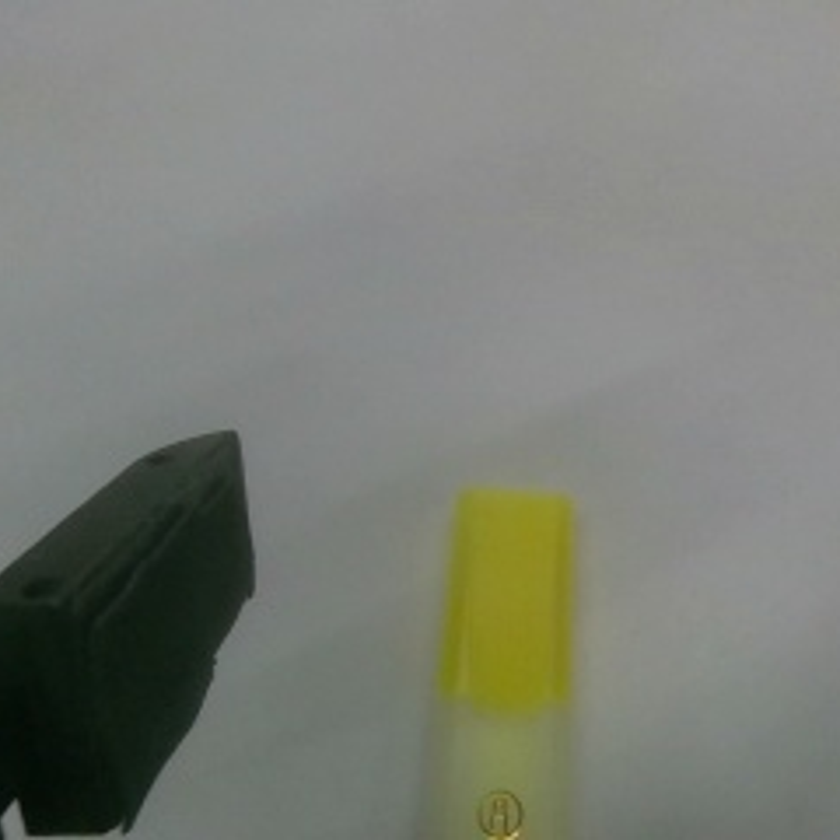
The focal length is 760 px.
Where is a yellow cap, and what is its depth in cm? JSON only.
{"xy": [509, 610], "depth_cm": 15.0}
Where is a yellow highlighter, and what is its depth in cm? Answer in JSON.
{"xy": [498, 775], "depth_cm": 13.9}
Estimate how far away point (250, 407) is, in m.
0.167
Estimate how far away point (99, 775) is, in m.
0.064
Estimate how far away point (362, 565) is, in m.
0.154
